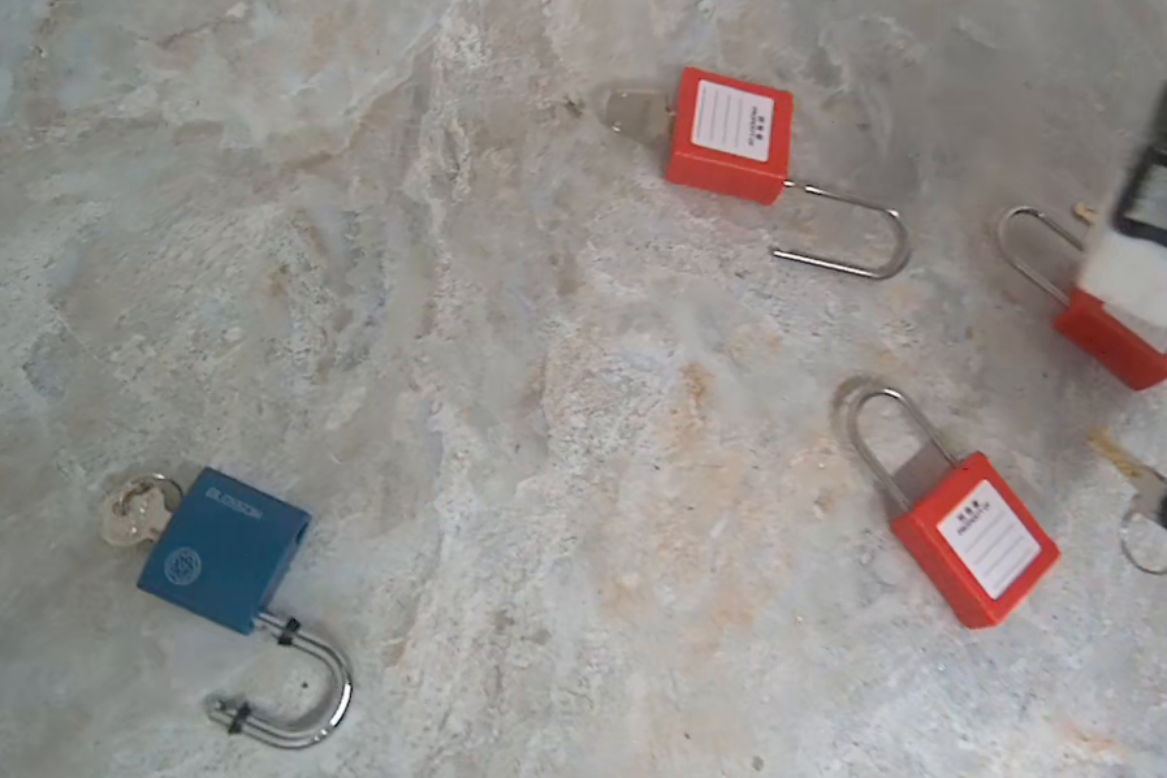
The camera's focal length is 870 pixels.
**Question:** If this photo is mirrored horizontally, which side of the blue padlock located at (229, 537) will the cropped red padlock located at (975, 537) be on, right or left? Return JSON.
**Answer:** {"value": "left"}

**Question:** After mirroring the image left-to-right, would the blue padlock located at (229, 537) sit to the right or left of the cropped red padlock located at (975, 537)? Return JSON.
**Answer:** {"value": "right"}

